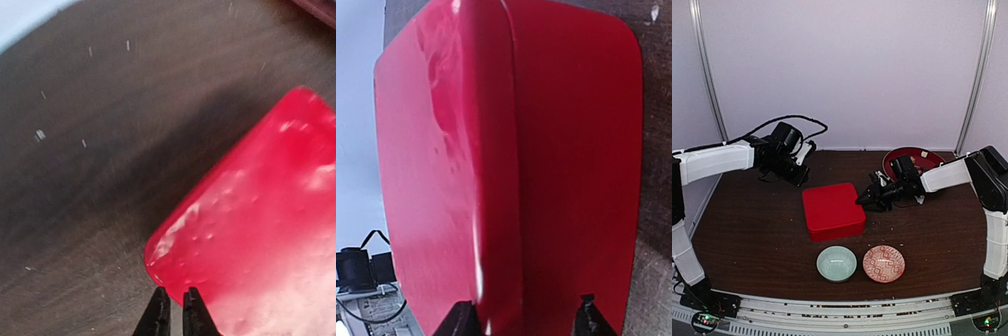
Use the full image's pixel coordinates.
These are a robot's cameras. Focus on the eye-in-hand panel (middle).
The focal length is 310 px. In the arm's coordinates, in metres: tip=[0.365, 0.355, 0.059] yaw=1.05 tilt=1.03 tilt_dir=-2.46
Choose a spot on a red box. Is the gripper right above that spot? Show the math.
Red box: pixel (525, 159)
Where the gripper would land: (621, 272)
Error right in the image ≈ 0.010 m (measured parallel to the ground, though from here the point appears left of the landing spot)
Error up in the image ≈ 0.053 m
Image right, in the arm's axes = (cos(yaw), sin(yaw)) = (cos(1.05), sin(1.05)) = (0.498, 0.867)
Image up, in the arm's axes = (-sin(yaw), cos(yaw)) = (-0.867, 0.498)
Move = error right × image right + error up × image up = 0.010 × (0.498, 0.867) + 0.053 × (-0.867, 0.498) = (-0.041, 0.035) m
Goal = tip + move = (0.365, 0.355) + (-0.041, 0.035) = (0.324, 0.390) m
Distance to move = √((-0.041)² + 0.035²) = 0.054 m
Lined up (within 0.02 m)? 0.054 ≥ 0.02, so no
